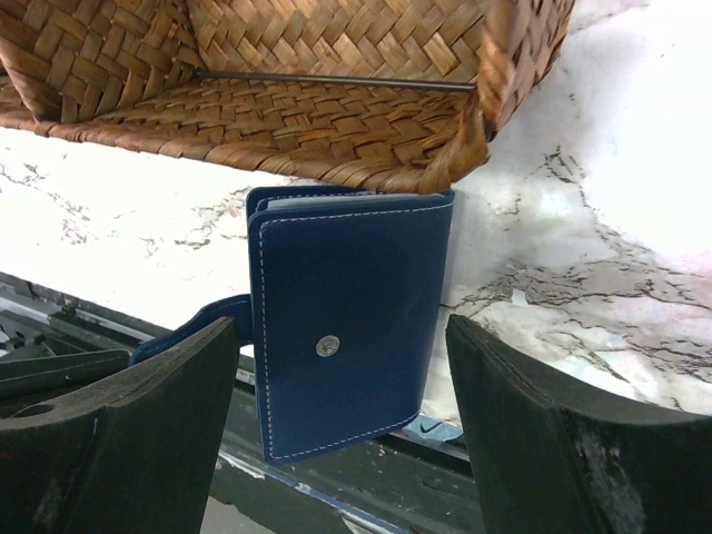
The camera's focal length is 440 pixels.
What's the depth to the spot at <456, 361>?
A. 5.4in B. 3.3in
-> A.
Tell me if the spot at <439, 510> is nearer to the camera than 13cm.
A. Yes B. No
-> B.
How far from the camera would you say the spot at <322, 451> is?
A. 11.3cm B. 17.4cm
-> B.
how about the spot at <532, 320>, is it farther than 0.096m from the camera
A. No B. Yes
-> B.
